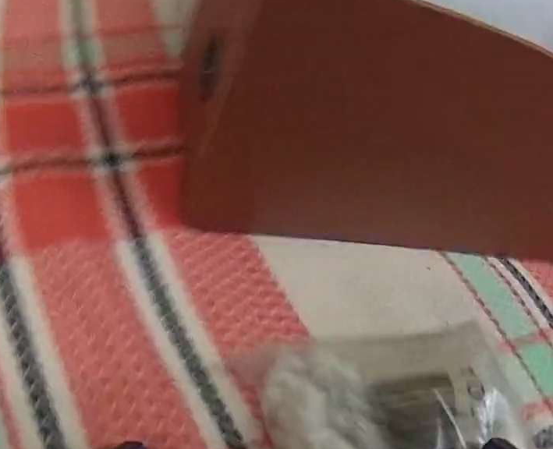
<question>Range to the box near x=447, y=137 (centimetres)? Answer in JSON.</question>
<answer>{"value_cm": 18.0}</answer>
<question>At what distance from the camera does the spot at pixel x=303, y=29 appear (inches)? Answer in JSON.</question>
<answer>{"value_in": 5.7}</answer>
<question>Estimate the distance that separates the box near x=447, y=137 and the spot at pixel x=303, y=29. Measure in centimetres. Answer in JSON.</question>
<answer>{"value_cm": 6.3}</answer>
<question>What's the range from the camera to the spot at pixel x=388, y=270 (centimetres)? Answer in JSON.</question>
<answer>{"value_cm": 21.8}</answer>
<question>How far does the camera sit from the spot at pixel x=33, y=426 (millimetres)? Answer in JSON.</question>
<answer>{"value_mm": 140}</answer>
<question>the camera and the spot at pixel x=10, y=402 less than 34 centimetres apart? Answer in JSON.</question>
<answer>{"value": true}</answer>
